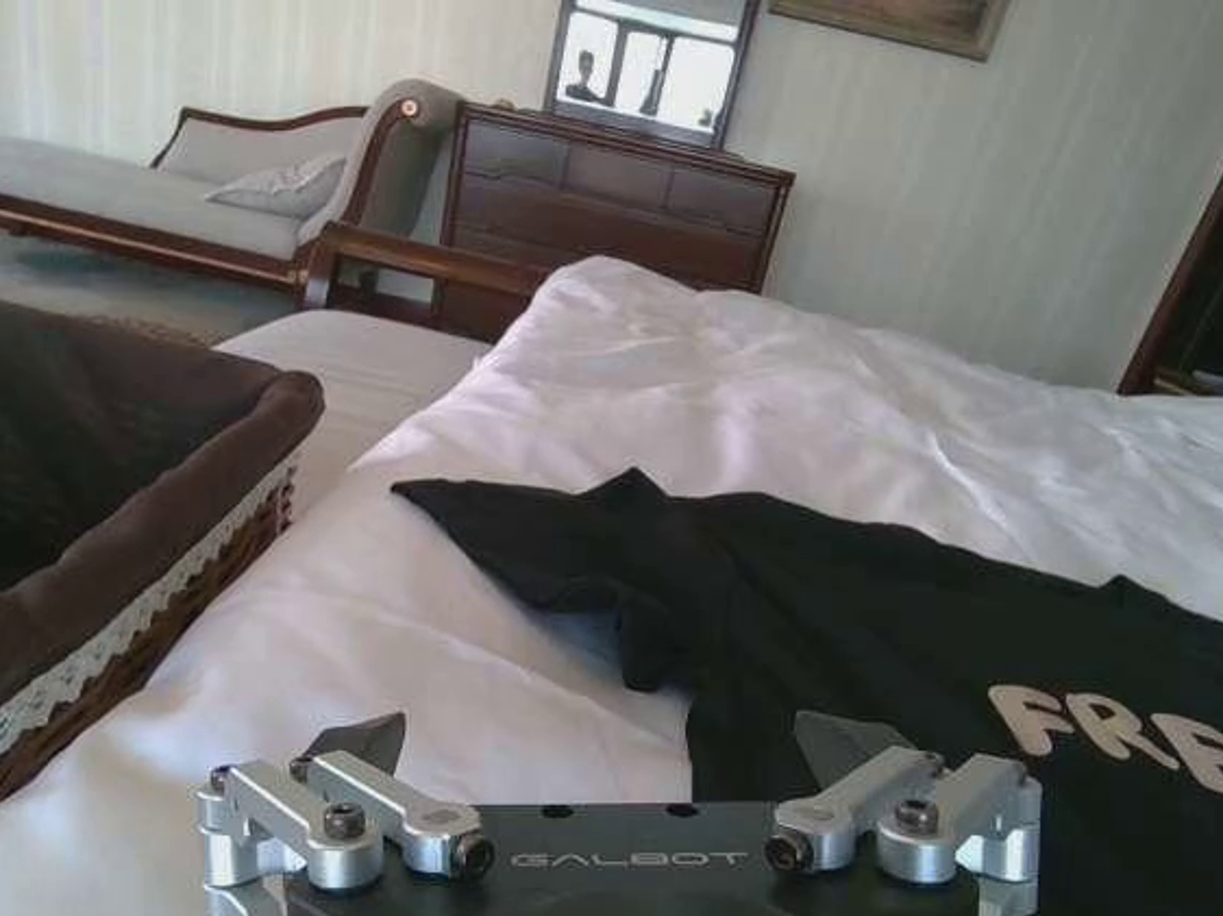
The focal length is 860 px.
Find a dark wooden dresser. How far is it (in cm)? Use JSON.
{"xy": [549, 190], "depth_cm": 276.9}
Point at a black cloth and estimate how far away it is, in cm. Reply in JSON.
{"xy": [754, 599], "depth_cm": 42.3}
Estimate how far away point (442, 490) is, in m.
0.42
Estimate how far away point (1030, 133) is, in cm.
295.2
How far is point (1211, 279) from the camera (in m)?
2.94
